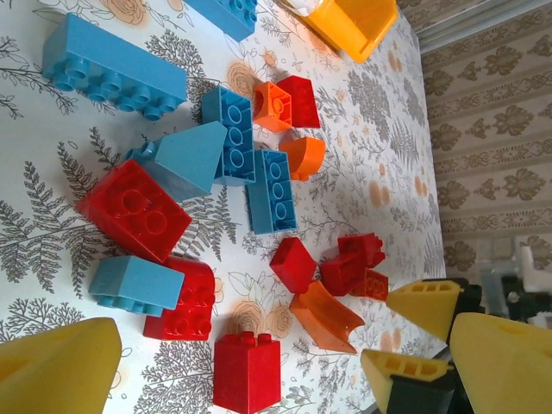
The distance from the surface at (343, 227) to the surface at (527, 296) is 21 centimetres.
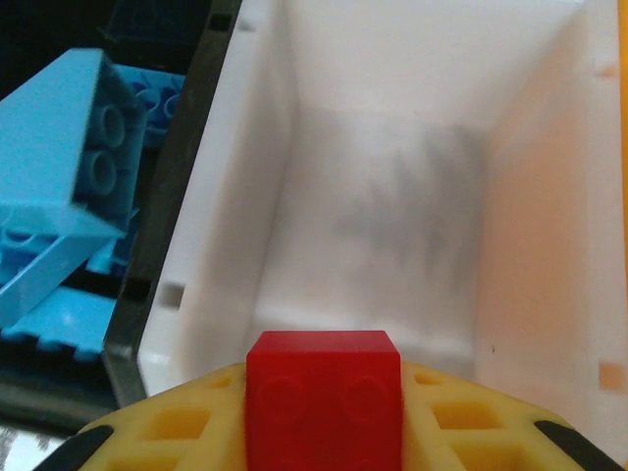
The distance from the surface at (81, 437) to the surface at (454, 332) is 14 centimetres.
